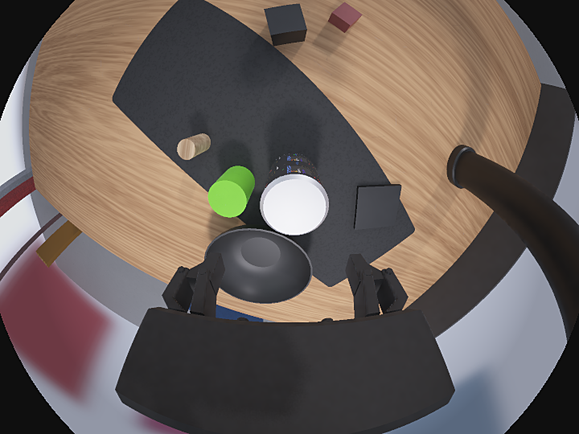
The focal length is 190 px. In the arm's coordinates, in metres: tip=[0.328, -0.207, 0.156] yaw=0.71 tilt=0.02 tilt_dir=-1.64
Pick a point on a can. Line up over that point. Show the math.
Can: at (293, 196)
Where the gripper would land: (286, 204)
Gap right in the picture ≈ 0.006 m
Gap up in the picture ≈ 0.009 m
Picture right, in the arm's axes = (cos(yaw), sin(yaw)) = (cos(0.71), sin(0.71)) = (0.758, 0.652)
Picture up, in the arm's axes = (-sin(yaw), cos(yaw)) = (-0.652, 0.758)
Move = gap right × picture right + gap up × picture up = 0.006 × (0.758, 0.652) + 0.009 × (-0.652, 0.758) = (-0.001, 0.011) m
New position = tip + move = (0.328, -0.207) + (-0.001, 0.011) = (0.327, -0.196) m
Length of the move = √((-0.001)² + 0.011²) = 0.011 m
Lined up before moving (within 0.02 m)? 0.011 < 0.02, so yes
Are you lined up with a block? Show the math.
Block: at (286, 24)
Where the gripper would land: (286, 204)
Gap right in the picture ≈ -0.005 m
Gap up in the picture ≈ 0.212 m
Picture right, in the arm's axes = (cos(yaw), sin(yaw)) = (cos(0.71), sin(0.71)) = (0.758, 0.652)
Picture up, in the arm's axes = (-sin(yaw), cos(yaw)) = (-0.652, 0.758)
Move = gap right × picture right + gap up × picture up = -0.005 × (0.758, 0.652) + 0.212 × (-0.652, 0.758) = (-0.142, 0.157) m
New position = tip + move = (0.328, -0.207) + (-0.142, 0.157) = (0.186, -0.050) m
Length of the move = √((-0.142)² + 0.157²) = 0.212 m
Lined up (within 0.02 m)? 0.212 ≥ 0.02, so no
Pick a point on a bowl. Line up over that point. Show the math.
Bowl: at (261, 264)
Where the gripper would land: (286, 204)
Gap right in the picture ≈ -0.052 m
Gap up in the picture ≈ -0.194 m
Picture right, in the arm's axes = (cos(yaw), sin(yaw)) = (cos(0.71), sin(0.71)) = (0.758, 0.652)
Picture up, in the arm's axes = (-sin(yaw), cos(yaw)) = (-0.652, 0.758)
Move = gap right × picture right + gap up × picture up = -0.052 × (0.758, 0.652) + (-0.194) × (-0.652, 0.758) = (0.087, -0.181) m
New position = tip + move = (0.328, -0.207) + (0.087, -0.181) = (0.415, -0.388) m
Length of the move = √(0.087² + (-0.181)²) = 0.201 m
Lined up before moving (within 0.02 m)? 0.201 ≥ 0.02, so no
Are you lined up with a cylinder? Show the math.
Cylinder: at (232, 191)
Where the gripper would land: (286, 204)
Gap right in the picture ≈ -0.071 m
Gap up in the picture ≈ -0.005 m (measured in the arm's xy plane; from this camera angle, the point appears above the landing spot)
Picture right, in the arm's axes = (cos(yaw), sin(yaw)) = (cos(0.71), sin(0.71)) = (0.758, 0.652)
Picture up, in the arm's axes = (-sin(yaw), cos(yaw)) = (-0.652, 0.758)
Move = gap right × picture right + gap up × picture up = -0.071 × (0.758, 0.652) + (-0.005) × (-0.652, 0.758) = (-0.051, -0.050) m
New position = tip + move = (0.328, -0.207) + (-0.051, -0.050) = (0.277, -0.257) m
Length of the move = √((-0.051)² + (-0.050)²) = 0.071 m
Lined up (within 0.02 m)? 0.071 ≥ 0.02, so no
